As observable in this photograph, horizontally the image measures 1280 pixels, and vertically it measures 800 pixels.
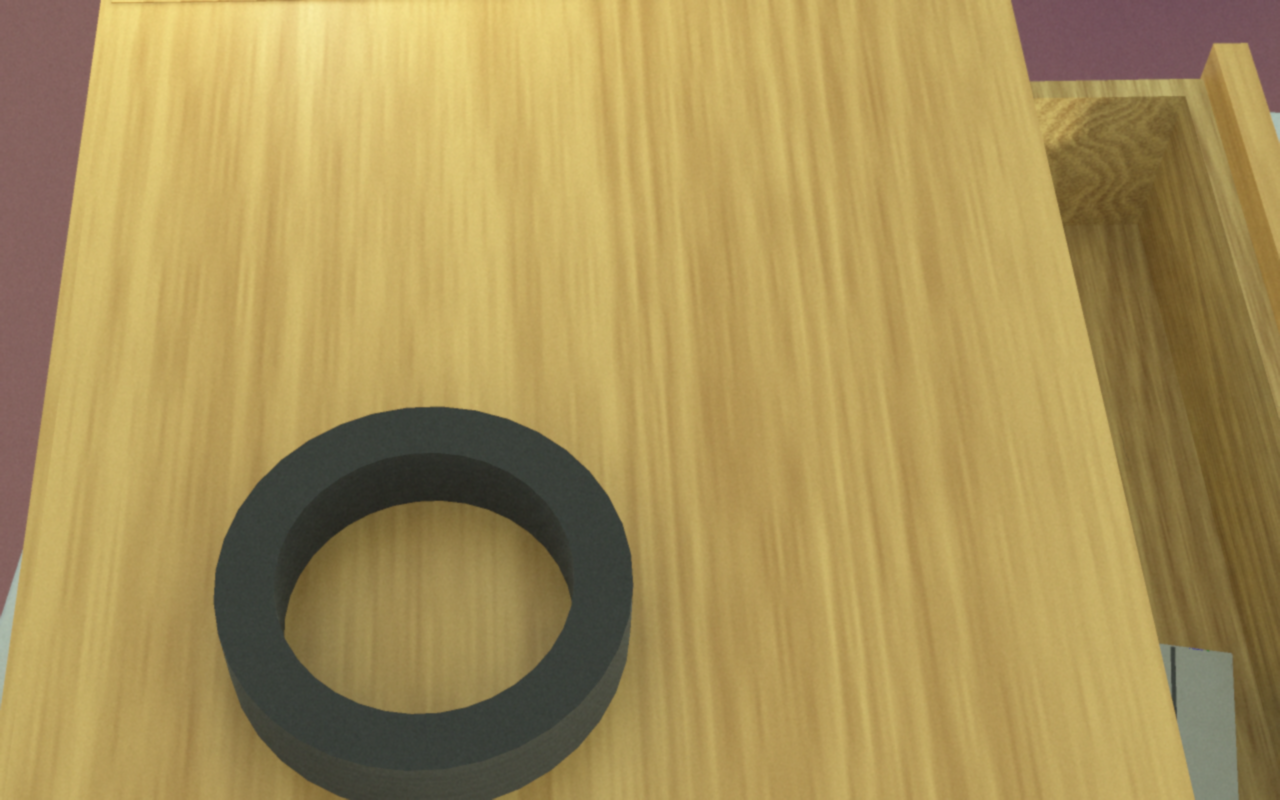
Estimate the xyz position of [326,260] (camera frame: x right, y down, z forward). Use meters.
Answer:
(-0.094, -0.042, 0.591)

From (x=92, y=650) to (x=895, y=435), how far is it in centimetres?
22.7

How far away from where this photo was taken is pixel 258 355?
571 millimetres

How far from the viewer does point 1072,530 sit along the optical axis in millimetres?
546

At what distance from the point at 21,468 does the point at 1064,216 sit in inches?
51.50

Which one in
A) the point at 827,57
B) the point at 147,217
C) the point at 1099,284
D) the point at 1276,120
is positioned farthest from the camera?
the point at 1276,120

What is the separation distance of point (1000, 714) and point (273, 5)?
33.1 cm

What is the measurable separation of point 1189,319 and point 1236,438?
0.059m

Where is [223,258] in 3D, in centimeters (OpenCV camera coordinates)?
(-12.4, -4.2, 59.1)

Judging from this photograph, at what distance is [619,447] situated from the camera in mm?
557

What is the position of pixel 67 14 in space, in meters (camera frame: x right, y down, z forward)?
(-0.622, -0.419, 2.155)

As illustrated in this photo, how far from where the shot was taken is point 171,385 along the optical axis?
1.849 ft

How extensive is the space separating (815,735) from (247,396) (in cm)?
18.7

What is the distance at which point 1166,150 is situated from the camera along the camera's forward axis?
711mm

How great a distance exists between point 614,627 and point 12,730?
15.5 centimetres

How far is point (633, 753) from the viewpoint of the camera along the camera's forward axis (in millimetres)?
503

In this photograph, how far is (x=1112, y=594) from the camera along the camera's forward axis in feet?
1.755

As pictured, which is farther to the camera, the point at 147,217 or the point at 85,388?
the point at 147,217

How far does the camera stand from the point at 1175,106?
2.275 ft

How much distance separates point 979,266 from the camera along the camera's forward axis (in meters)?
0.599

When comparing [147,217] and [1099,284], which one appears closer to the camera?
[147,217]

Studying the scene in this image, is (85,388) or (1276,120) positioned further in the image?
(1276,120)

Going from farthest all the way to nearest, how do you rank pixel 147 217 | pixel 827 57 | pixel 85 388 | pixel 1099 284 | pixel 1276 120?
pixel 1276 120, pixel 1099 284, pixel 827 57, pixel 147 217, pixel 85 388
